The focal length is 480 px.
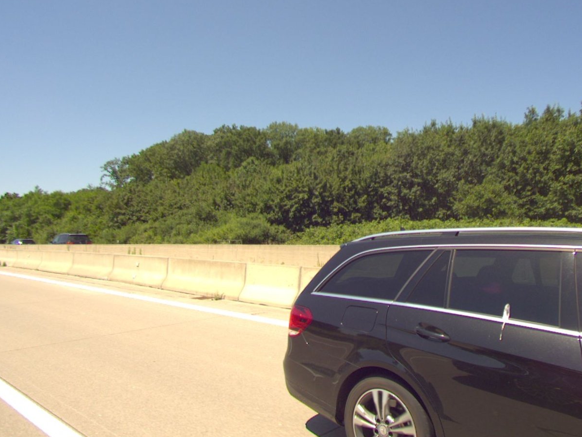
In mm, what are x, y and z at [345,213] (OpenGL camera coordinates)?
(6716, 576, -57977)

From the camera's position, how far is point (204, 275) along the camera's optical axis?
40.1ft

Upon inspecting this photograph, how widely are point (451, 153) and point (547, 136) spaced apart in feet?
34.3

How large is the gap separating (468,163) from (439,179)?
3735 millimetres

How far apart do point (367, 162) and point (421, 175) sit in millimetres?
7548

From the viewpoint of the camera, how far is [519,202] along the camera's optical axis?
4739cm

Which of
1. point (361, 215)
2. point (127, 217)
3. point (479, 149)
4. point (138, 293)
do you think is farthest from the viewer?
point (127, 217)

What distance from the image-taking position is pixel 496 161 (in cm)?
5019

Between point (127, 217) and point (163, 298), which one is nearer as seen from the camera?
point (163, 298)

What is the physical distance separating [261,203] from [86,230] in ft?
132

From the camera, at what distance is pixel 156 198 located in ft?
249

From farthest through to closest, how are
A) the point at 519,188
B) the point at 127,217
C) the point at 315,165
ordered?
1. the point at 127,217
2. the point at 315,165
3. the point at 519,188

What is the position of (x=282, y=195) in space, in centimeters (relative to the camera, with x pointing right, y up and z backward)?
(-88, 265, -5667)

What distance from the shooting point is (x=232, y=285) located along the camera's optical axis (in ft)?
37.0

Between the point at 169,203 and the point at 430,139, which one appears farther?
the point at 169,203

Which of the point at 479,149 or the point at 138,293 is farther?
the point at 479,149

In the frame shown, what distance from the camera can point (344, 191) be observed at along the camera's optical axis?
60.4 meters

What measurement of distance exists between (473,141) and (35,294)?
164 ft

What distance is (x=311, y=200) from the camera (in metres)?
57.6

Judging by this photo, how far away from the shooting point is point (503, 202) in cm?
3810

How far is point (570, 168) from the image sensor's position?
4410 centimetres

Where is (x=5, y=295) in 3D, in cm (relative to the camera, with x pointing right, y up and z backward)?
(-723, -193, -1325)

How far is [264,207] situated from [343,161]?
17.4 m
